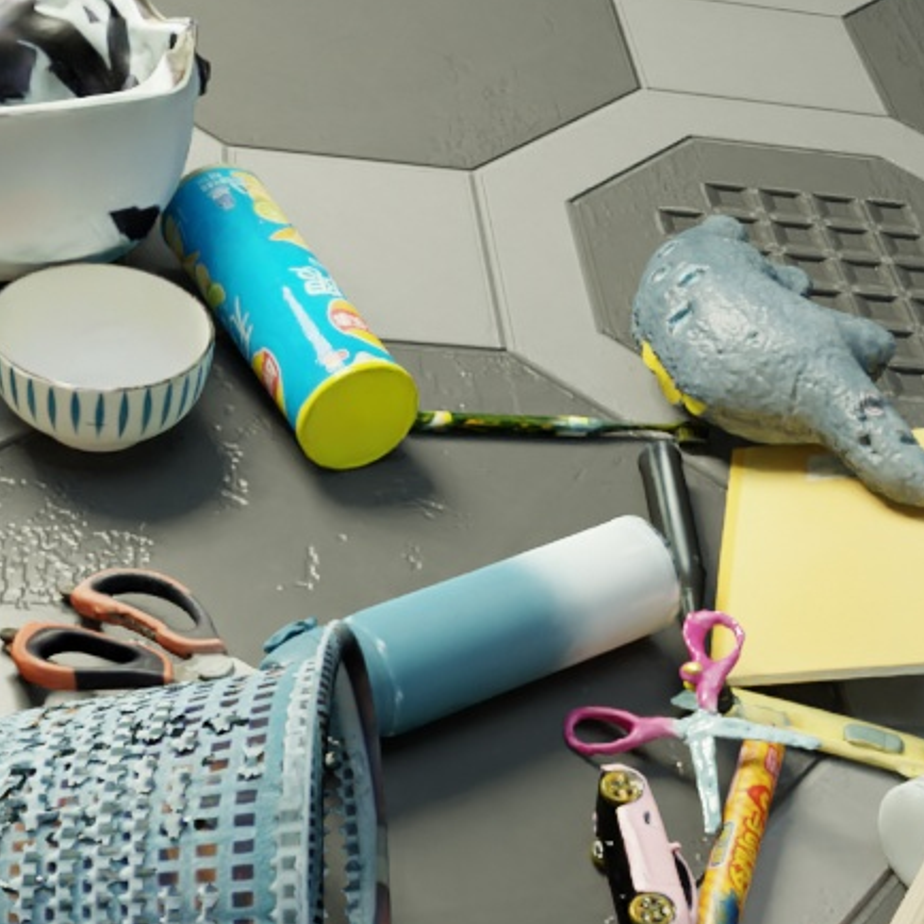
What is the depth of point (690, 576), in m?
1.047
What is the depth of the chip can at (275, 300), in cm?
112.3
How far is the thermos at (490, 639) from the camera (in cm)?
96.7
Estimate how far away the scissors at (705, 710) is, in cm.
96.7
